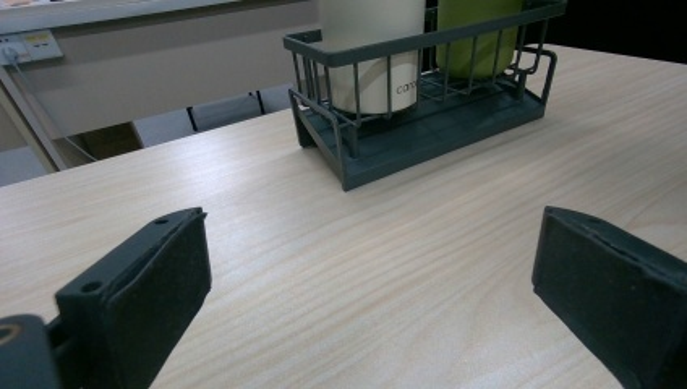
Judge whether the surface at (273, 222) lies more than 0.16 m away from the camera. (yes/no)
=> yes
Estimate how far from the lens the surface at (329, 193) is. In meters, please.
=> approx. 0.279 m
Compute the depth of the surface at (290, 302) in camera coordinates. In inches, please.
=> approx. 7.6 in
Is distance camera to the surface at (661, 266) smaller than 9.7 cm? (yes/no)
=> yes
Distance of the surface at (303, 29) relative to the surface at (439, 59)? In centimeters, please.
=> approx. 131.2 cm
